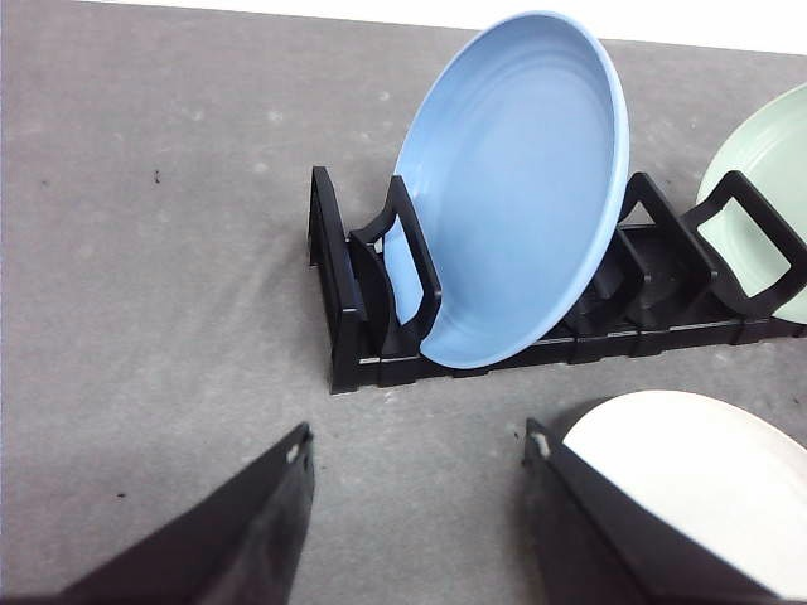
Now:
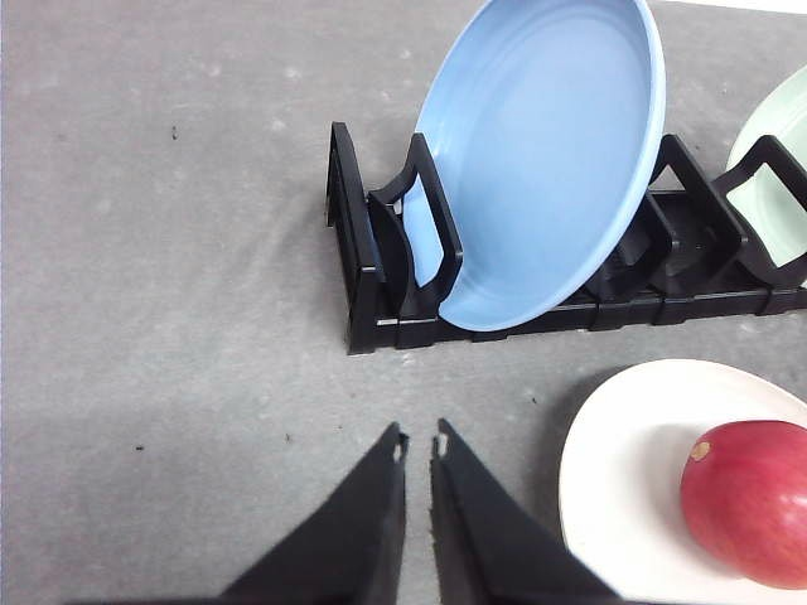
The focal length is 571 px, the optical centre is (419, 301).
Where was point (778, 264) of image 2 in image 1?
[749, 294]
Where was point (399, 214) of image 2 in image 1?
[379, 254]
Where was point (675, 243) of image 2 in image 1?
[647, 278]
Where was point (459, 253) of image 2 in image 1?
[438, 293]
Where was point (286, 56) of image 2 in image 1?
[268, 99]
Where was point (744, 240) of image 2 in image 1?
[714, 273]
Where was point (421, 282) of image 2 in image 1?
[402, 321]
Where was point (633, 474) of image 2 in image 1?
hidden
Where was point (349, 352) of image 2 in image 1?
[332, 391]
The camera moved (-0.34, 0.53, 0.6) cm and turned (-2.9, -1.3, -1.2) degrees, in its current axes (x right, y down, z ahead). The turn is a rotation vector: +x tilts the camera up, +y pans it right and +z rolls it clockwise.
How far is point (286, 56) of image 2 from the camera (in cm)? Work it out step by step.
Match in image 1: (268, 99)
Lens distortion: small
Without the rotation = (268, 99) rotated by (2.9, 1.3, 1.2) degrees = (284, 64)
Disparity in y = 64 − 56 = 8 px, too small to triangulate
Depth ≈ 51.4 cm
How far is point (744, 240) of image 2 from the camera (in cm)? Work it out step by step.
Match in image 1: (714, 273)
Lens distortion: small
Without the rotation = (714, 273) rotated by (2.9, 1.3, 1.2) degrees = (733, 250)
Disparity in x = 733 − 744 = -11 px
Pixels from centre = 733 − 419 = 314 px
Depth = (focal length × move right − pixels from centre × move ahead) / disparity = (571 × (-0.34) − 314 × 0.6) / (-11) = (-194.14 − 188.4) / (-11) = -382.54 / (-11) = 34.8 cm
